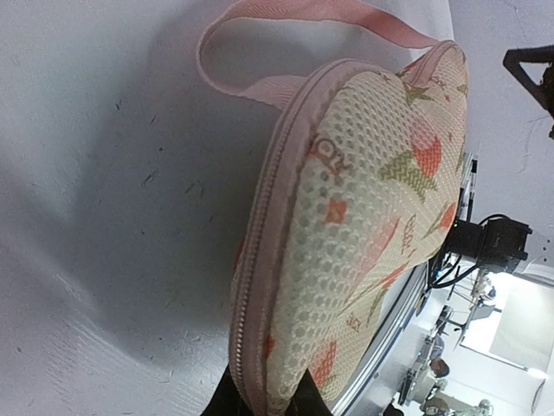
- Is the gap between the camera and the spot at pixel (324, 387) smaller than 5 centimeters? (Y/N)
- N
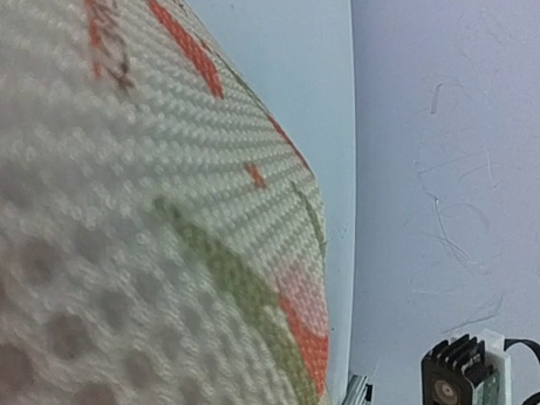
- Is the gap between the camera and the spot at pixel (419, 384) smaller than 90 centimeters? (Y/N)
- Y
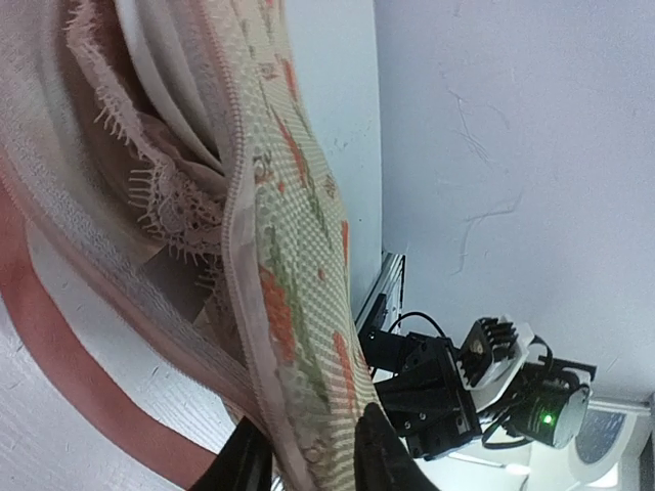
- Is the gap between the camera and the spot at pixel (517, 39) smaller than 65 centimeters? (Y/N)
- Y
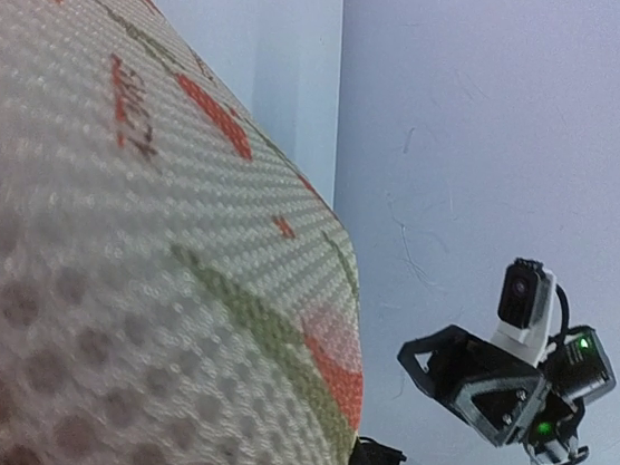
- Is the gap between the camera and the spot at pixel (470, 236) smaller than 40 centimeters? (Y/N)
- N
